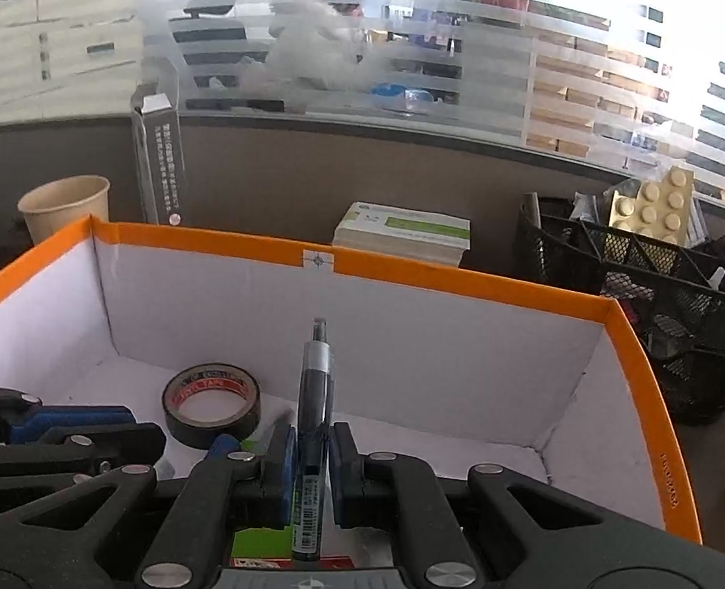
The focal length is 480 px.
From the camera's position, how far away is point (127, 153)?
0.388 m

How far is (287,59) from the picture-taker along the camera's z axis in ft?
1.113

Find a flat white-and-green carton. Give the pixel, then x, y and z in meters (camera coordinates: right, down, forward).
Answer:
(403,233), at (0.029, -0.042, 0.336)

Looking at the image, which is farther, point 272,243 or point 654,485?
point 272,243

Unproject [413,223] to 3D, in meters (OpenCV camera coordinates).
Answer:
(0.038, -0.052, 0.350)

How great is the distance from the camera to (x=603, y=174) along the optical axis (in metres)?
0.326

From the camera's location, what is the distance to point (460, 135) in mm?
344

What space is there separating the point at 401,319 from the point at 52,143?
40.6cm

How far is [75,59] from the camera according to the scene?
36.2 centimetres

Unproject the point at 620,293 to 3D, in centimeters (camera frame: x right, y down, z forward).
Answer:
(15.9, -0.3, 26.7)

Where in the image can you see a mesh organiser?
(648, 291)

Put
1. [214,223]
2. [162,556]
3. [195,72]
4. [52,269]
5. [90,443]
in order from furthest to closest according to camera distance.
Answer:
[214,223] > [195,72] > [52,269] > [90,443] > [162,556]

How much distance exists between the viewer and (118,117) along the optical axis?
0.377 metres

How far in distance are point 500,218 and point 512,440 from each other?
17.5 cm

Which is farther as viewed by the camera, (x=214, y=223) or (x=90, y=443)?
(x=214, y=223)

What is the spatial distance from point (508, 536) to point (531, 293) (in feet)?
0.517

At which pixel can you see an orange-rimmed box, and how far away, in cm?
(461, 278), 21.5 cm

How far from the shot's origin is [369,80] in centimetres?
33.7

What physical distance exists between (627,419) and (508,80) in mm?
251

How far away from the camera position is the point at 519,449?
256 mm

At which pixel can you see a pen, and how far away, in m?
(313, 408), 0.126 m
